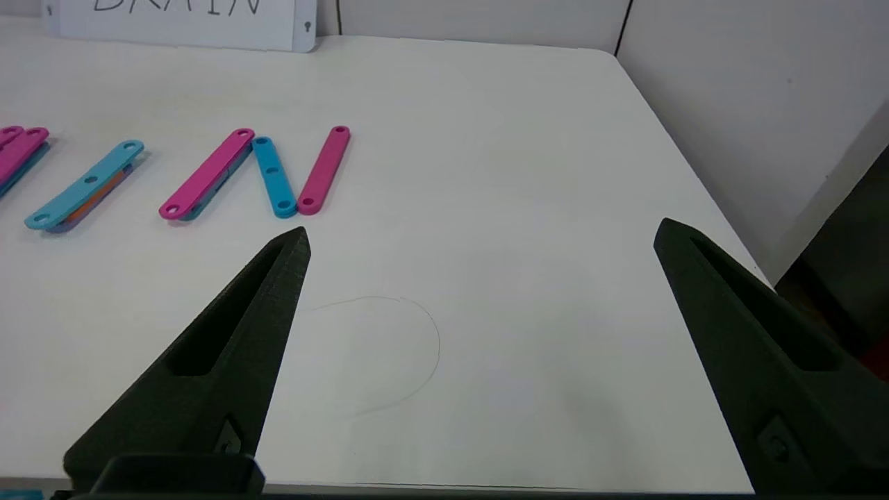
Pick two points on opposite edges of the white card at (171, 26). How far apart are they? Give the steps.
Physical span ≈ 34.5 cm
Edges: (46, 26), (315, 26)
Span in the image = 315 − 46 = 269 px
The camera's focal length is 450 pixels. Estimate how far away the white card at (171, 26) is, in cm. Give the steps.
Depth = focal length × physical span ÷ span in the image = 450 × 34.5 ÷ 269 = 57.7 cm
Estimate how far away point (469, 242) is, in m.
0.335
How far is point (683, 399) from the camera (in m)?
0.247
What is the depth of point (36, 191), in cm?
35.4
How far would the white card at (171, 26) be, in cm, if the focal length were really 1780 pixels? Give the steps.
Depth = focal length × physical span ÷ span in the image = 1780 × 34.5 ÷ 269 = 228.3 cm
